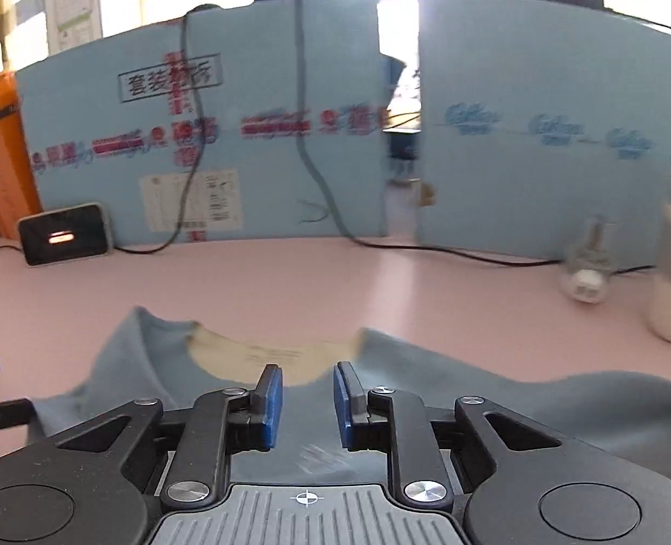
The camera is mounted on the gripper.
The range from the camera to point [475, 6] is 31.2 centimetres.
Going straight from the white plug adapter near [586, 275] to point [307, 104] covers 32.7 centimetres.
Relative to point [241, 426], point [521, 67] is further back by 24.3 centimetres.
